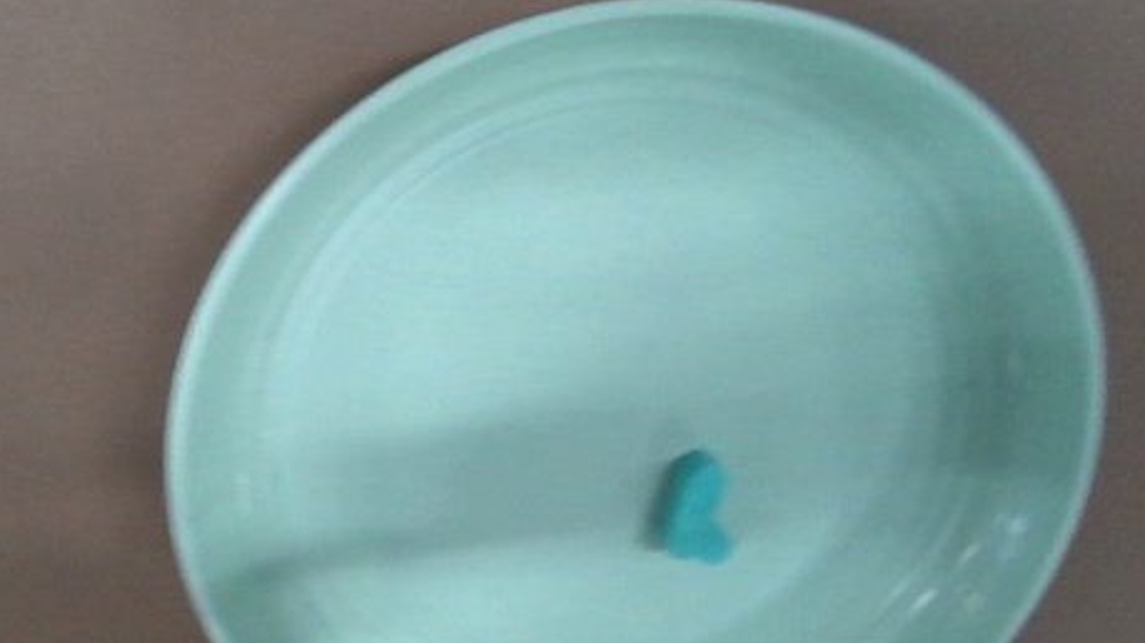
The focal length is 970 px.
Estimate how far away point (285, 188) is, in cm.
17.7
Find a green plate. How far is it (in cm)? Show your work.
Pixel: (420, 255)
Endpoints: (181, 563), (1092, 274)
Size in pixels = √((1092 - 181)² + (563 - 274)²) = 956 px
True size ≈ 19.6 cm
Distance from the camera = focal length × true size / size in pixels = 970 × 19.6 / 956 = 19.9 cm
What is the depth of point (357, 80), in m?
0.196
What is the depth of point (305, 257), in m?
0.193
